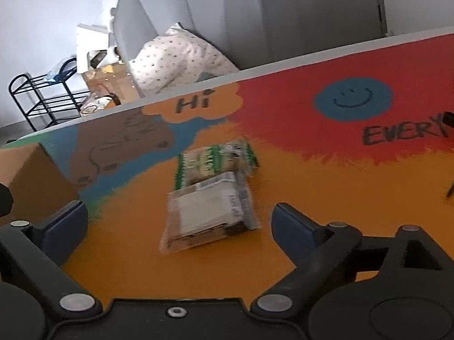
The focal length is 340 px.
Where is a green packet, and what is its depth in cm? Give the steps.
Position in the image: (201, 164)
Endpoints: (177, 171), (254, 155)
Size in the image = √((254 − 177)² + (171 − 155)²) = 79 px
True size ≈ 8.0 cm
Depth = focal length × true size / size in the image = 340 × 8.0 / 79 = 34.4 cm
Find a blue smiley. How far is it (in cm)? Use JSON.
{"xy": [351, 99], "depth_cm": 35.4}
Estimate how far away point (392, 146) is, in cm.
27.3
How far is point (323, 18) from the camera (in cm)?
177.1
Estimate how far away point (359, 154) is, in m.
0.284
